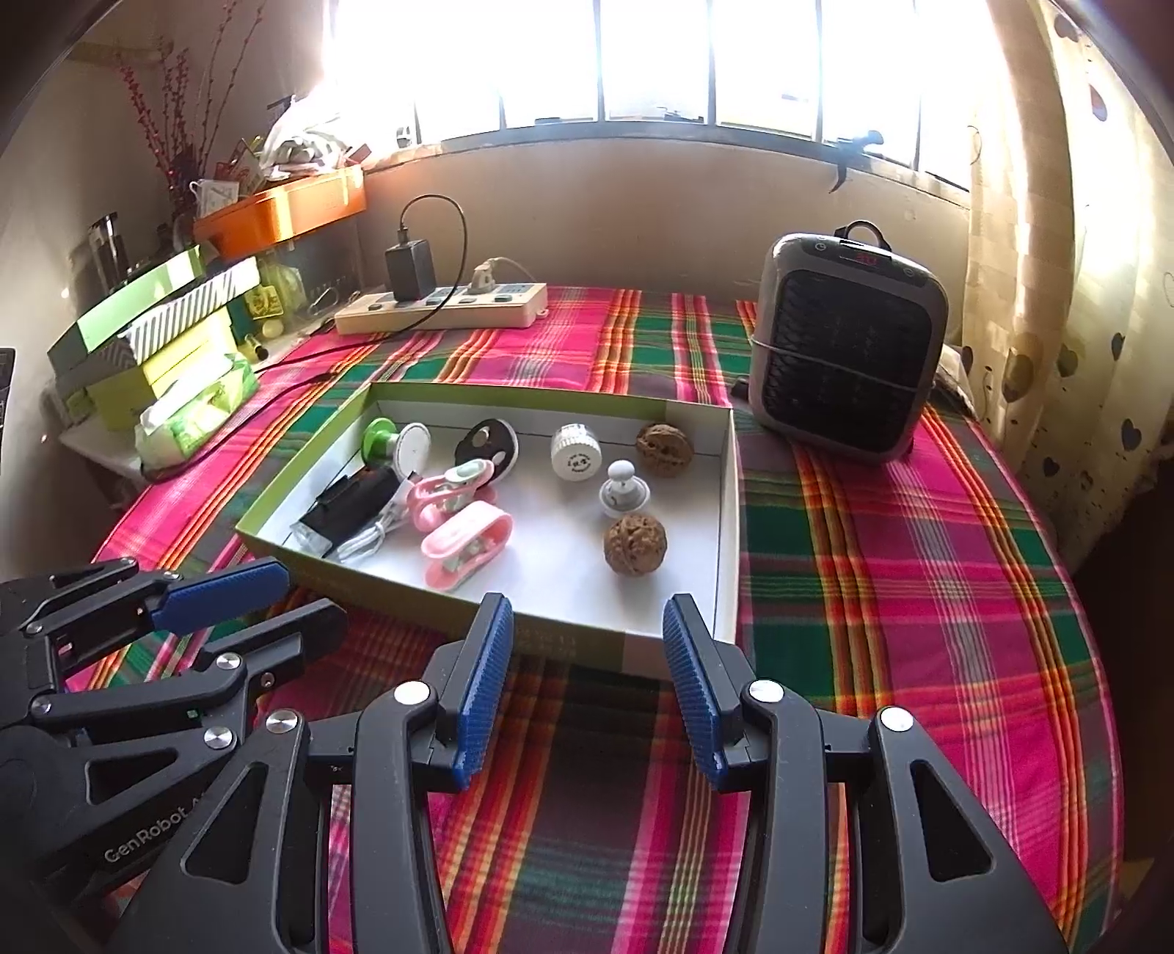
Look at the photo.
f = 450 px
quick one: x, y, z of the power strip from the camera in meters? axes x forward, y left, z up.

(0.413, 0.071, 0.182)

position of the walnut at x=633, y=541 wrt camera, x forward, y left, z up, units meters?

(0.189, -0.021, -0.021)

